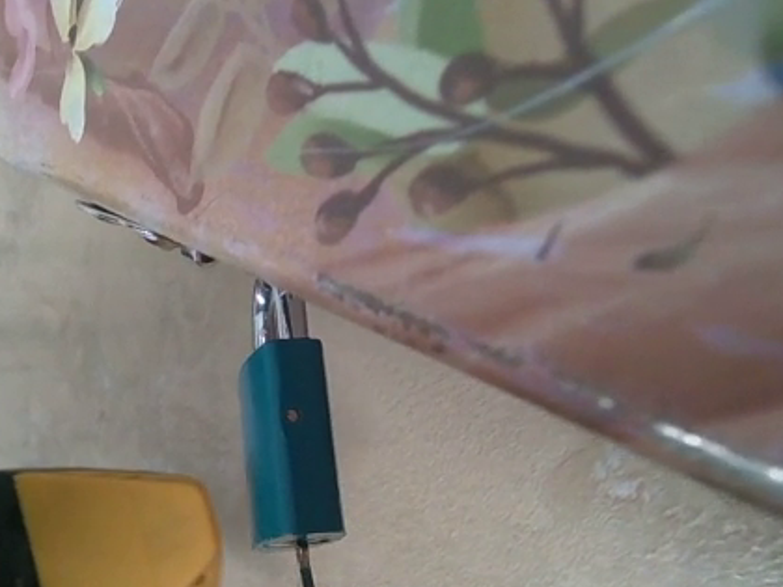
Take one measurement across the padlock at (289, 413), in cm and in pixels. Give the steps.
Real size ≈ 1.1 cm
Edge pixels: (242, 418), (329, 409)
Apparent size = √((329 - 242)² + (418 - 409)²) = 87 px
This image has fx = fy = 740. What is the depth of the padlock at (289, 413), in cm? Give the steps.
Distance from the camera = focal length · real size / apparent size = 740 · 1.1 / 87 = 9.4 cm
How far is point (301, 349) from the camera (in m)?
0.091
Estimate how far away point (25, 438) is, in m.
0.407
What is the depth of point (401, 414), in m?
0.162
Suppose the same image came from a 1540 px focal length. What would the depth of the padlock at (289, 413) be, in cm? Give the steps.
Distance from the camera = focal length · real size / apparent size = 1540 · 1.1 / 87 = 19.5 cm
